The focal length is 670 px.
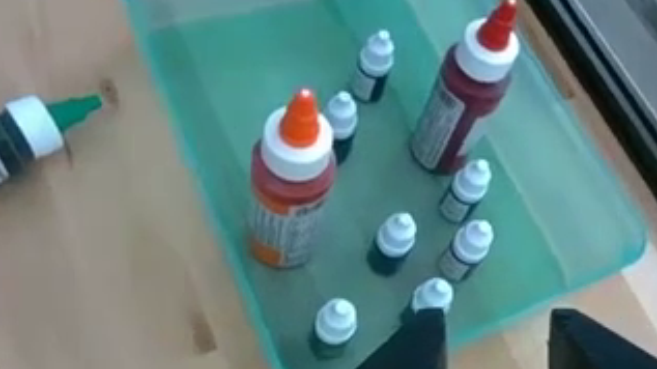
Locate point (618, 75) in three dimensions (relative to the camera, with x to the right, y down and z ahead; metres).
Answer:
(0.187, -0.071, 0.418)

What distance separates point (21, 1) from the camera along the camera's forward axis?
410 mm

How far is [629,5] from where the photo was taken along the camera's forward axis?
1788 millimetres

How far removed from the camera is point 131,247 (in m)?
0.344

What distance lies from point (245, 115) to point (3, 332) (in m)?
0.158

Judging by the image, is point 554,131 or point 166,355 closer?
point 166,355

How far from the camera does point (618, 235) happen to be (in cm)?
32.1

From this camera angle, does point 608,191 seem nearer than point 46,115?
Yes

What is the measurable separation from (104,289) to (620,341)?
28.4 cm

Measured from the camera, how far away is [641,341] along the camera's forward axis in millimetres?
347

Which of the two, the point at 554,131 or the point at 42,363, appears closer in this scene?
the point at 42,363

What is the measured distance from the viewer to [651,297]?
361mm

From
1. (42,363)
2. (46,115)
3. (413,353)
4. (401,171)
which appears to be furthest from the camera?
(401,171)

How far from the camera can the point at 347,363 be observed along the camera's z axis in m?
0.325

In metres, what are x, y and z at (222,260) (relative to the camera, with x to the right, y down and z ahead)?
(-0.050, 0.038, 0.346)

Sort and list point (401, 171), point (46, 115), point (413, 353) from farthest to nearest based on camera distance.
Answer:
1. point (401, 171)
2. point (46, 115)
3. point (413, 353)

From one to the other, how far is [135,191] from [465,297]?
0.175 metres

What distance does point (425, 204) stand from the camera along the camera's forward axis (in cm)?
37.5

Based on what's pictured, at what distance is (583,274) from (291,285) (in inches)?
6.27

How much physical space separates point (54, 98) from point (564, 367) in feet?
1.120

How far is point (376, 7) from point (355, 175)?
126 mm

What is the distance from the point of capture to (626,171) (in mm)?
403

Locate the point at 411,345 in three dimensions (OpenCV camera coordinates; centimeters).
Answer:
(1.1, 2.2, 8.9)
